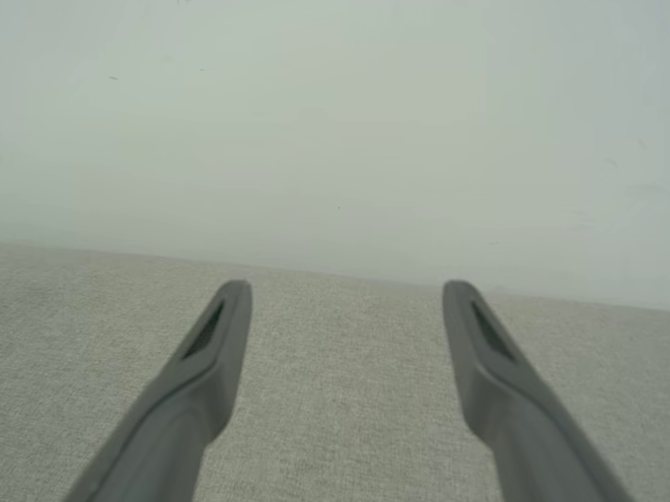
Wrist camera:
1. What's the range from the camera to the spot at (592, 374) in cm?
35.2 cm
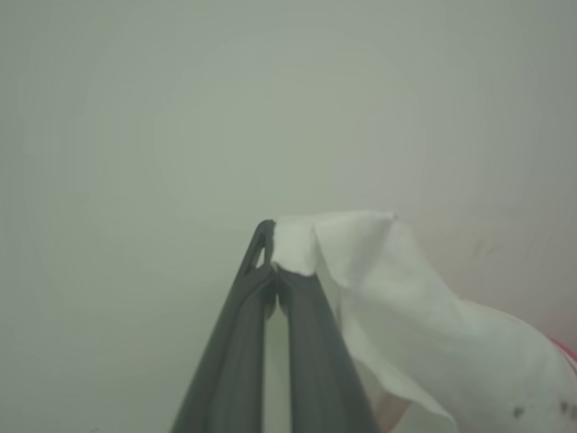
2. What's the range from the camera to the spot at (33, 133) in cm?
21.4 cm
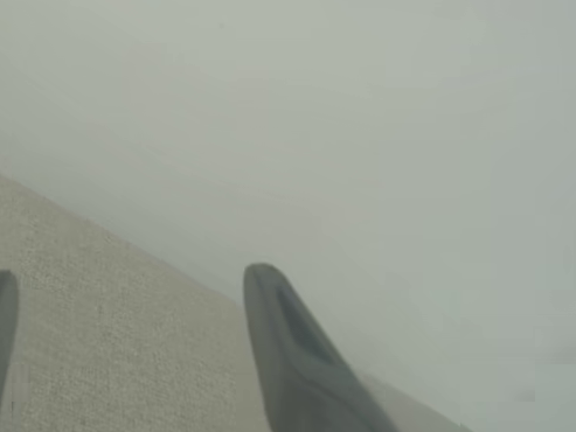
3. What's the range from the camera to the spot at (201, 262) in cm?
67.6 cm
